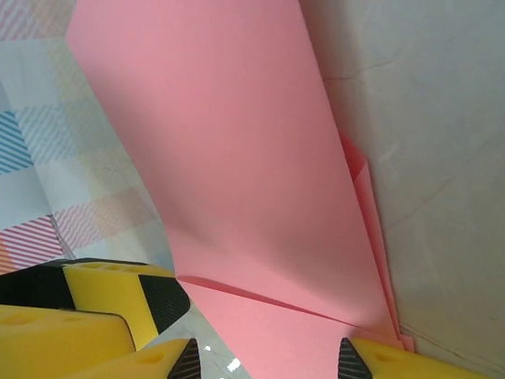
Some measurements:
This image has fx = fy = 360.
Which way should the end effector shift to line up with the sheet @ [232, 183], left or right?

Horizontally, the sheet @ [232, 183] is offset from the gripper to the left.

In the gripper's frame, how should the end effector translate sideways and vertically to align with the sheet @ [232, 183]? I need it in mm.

To center the sheet @ [232, 183] on the tool axis, the gripper moves 11 mm to the left and 33 mm up.

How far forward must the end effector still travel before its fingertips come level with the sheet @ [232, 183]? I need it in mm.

To be level with the sheet @ [232, 183], the gripper must still advance 38 mm.

